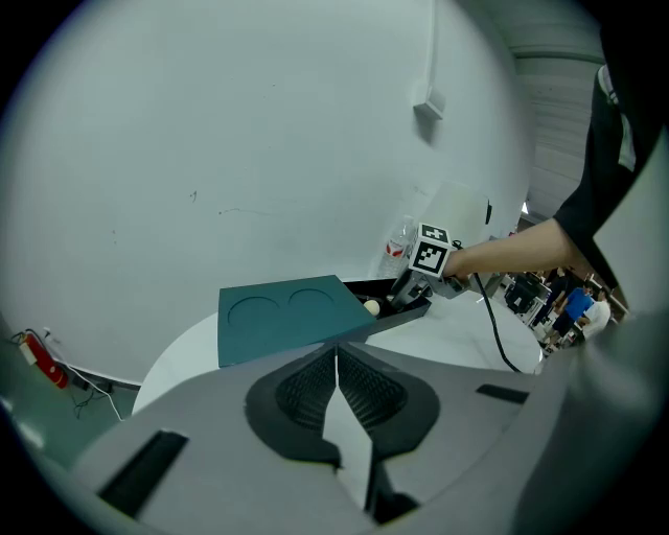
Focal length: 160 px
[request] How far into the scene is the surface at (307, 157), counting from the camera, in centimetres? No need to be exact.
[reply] 29 centimetres.
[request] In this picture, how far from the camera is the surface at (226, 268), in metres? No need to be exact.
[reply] 0.34 metres.
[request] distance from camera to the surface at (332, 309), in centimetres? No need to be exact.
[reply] 26 centimetres.
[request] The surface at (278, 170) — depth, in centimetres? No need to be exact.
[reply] 29 centimetres.
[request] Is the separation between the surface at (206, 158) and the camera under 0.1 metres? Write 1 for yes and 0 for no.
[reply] 0
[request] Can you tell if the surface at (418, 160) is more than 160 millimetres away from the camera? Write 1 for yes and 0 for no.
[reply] 1
